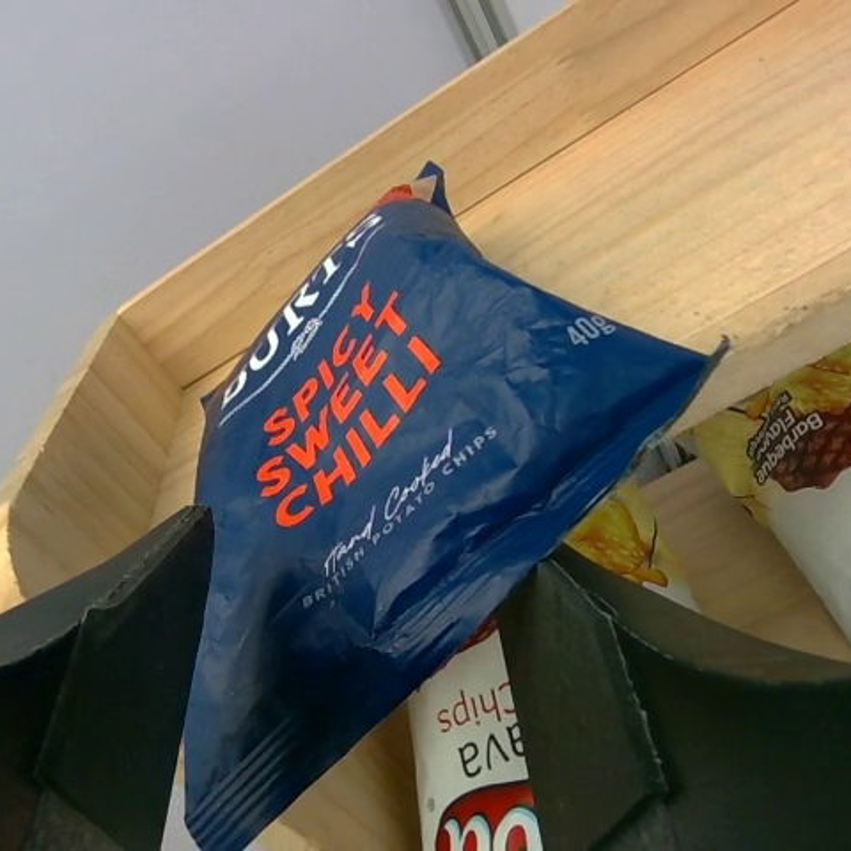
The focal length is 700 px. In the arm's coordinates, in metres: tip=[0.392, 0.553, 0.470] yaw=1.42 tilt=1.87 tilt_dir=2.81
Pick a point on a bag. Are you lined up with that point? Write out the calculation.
Bag: at (401, 445)
Spot straight below the gripper: (346, 523)
Offset right in the image ≈ 0.021 m
Offset up in the image ≈ -0.003 m
Image right, in the arm's axes = (cos(yaw), sin(yaw)) = (cos(1.42), sin(1.42)) = (0.150, 0.989)
Image up, in the arm's axes = (-sin(yaw), cos(yaw)) = (-0.989, 0.150)
Move = offset right * image right + offset up * image up = 0.021 * (0.150, 0.989) + (-0.003) * (-0.989, 0.150) = (0.006, 0.020) m
Goal = tip + move = (0.392, 0.553) + (0.006, 0.020) = (0.398, 0.573) m
Distance to move = sqrt(0.006^2 + 0.020^2) = 0.021 m
Lined up (within 0.02 m)? 0.021 >= 0.02, so no
